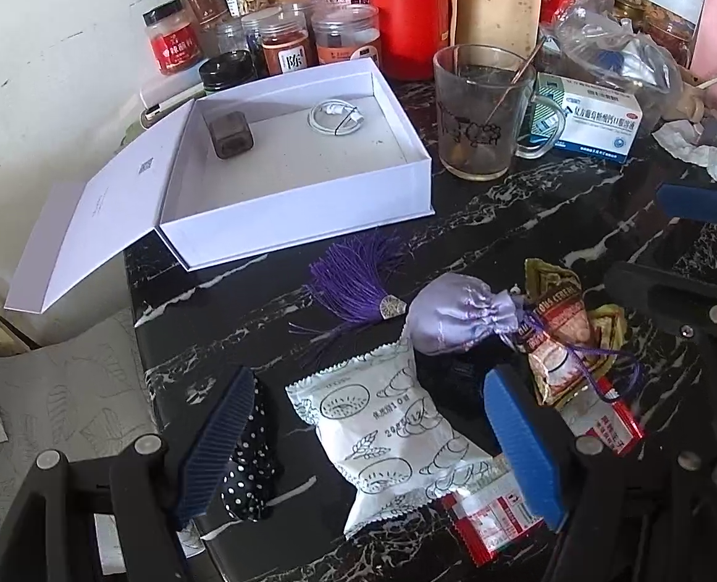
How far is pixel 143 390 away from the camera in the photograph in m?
0.572

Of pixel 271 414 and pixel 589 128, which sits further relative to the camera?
pixel 589 128

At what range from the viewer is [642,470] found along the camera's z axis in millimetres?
61

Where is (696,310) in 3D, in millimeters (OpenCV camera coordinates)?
(105, 9, 84)

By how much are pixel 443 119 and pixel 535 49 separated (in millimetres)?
275

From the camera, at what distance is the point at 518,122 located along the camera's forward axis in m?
0.285

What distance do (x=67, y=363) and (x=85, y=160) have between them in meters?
0.410

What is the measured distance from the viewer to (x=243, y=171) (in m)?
0.380

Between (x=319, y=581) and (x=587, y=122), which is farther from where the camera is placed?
(x=587, y=122)

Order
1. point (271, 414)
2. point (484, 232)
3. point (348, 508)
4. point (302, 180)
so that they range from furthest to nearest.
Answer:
point (302, 180)
point (484, 232)
point (271, 414)
point (348, 508)

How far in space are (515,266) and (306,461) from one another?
0.694ft

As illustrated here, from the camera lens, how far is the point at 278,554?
19.1 centimetres

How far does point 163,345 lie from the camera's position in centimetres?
28.2

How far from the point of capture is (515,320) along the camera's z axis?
21.2 centimetres

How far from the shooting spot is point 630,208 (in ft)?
0.988

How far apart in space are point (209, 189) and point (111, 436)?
47.8cm

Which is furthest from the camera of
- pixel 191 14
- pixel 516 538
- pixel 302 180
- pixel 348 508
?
pixel 191 14

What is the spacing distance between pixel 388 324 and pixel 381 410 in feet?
0.282

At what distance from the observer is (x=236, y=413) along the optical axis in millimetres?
100

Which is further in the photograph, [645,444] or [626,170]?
[626,170]

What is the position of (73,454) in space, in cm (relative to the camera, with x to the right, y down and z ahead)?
(-51.9, 30.9, 49.9)

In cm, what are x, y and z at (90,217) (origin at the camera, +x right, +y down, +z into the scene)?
(-31.3, -7.9, 35.6)

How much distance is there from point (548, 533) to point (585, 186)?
315 millimetres
